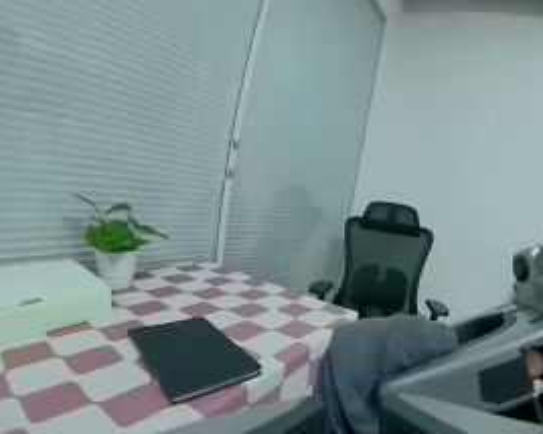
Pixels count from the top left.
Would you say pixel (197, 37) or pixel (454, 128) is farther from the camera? pixel (454, 128)
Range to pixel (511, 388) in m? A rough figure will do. 0.10
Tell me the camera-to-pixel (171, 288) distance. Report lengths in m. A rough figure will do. 0.81
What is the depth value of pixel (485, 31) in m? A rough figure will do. 1.69
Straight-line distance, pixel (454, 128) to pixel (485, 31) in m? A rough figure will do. 0.83
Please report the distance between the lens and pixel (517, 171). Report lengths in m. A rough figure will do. 1.52
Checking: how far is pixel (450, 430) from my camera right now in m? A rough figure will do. 0.06
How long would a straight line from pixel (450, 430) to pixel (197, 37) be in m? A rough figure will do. 1.14
